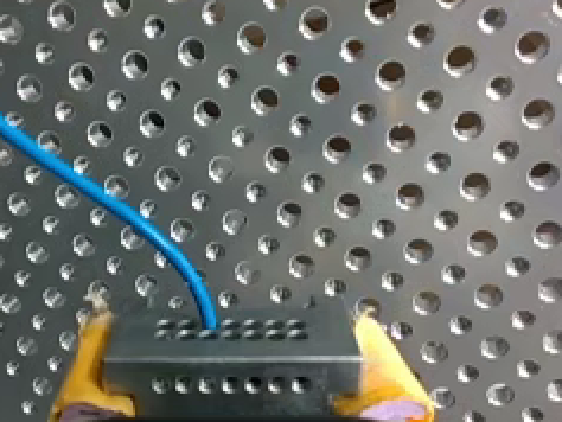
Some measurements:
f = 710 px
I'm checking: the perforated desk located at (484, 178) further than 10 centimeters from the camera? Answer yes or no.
yes
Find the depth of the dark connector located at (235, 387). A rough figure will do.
11 centimeters
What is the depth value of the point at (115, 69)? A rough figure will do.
24 centimeters
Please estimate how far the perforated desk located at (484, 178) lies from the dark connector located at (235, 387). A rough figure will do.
15 centimeters
